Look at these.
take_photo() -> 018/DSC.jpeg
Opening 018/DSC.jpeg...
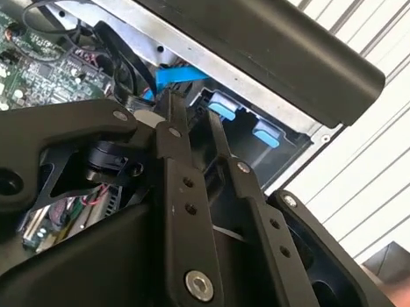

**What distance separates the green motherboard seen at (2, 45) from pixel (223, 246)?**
In the real scene, the green motherboard seen at (2, 45) and pixel (223, 246) are separated by 32.2 cm, point to point.

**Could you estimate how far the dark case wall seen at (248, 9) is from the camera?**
Seen from the camera, the dark case wall seen at (248, 9) lies at a depth of 15.9 cm.

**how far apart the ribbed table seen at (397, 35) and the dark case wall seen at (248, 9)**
The dark case wall seen at (248, 9) lies at a distance from the ribbed table seen at (397, 35) of about 23.8 cm.

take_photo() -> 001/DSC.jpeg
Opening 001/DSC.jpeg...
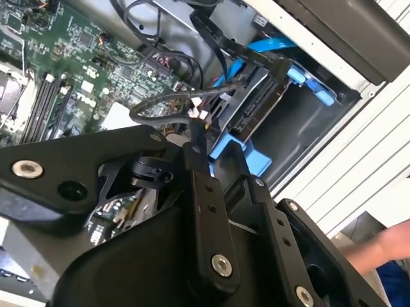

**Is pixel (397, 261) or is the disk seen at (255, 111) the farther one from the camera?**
In this photo, of pixel (397, 261) and the disk seen at (255, 111), the more distant one is pixel (397, 261).

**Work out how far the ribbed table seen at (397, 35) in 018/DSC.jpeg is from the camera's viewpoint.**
The ribbed table seen at (397, 35) in 018/DSC.jpeg has a depth from the camera of 33.0 cm.

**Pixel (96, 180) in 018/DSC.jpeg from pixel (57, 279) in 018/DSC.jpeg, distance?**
The distance of pixel (96, 180) in 018/DSC.jpeg from pixel (57, 279) in 018/DSC.jpeg is about 4.7 cm.

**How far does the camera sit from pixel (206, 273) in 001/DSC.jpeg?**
Pixel (206, 273) in 001/DSC.jpeg sits 6.1 cm from the camera.

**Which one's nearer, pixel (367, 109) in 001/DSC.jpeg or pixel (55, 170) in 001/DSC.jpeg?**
Of pixel (367, 109) in 001/DSC.jpeg and pixel (55, 170) in 001/DSC.jpeg, the lower depth value goes to pixel (55, 170) in 001/DSC.jpeg.

